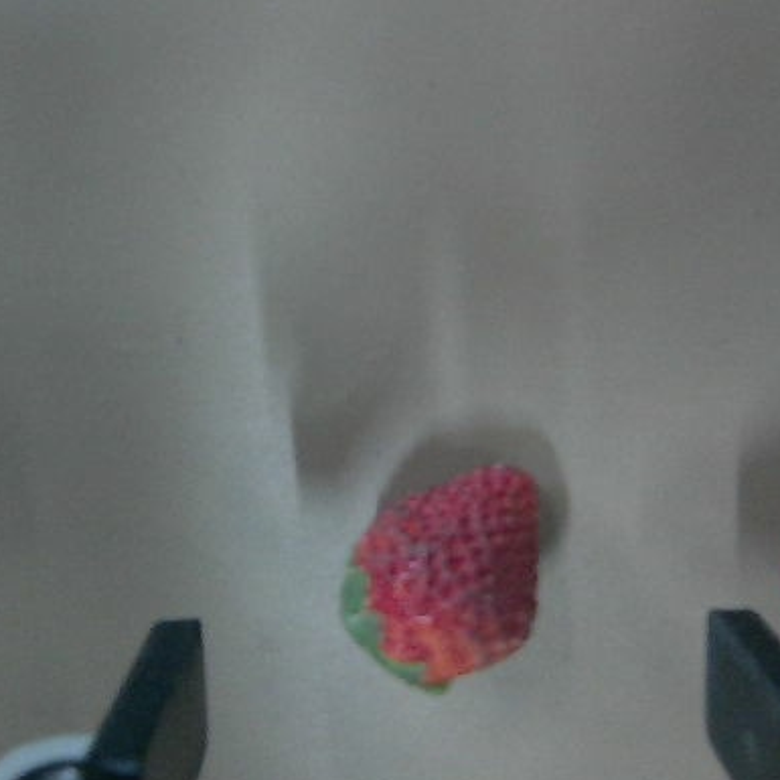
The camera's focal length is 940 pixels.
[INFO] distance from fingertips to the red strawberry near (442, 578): 0.021 m
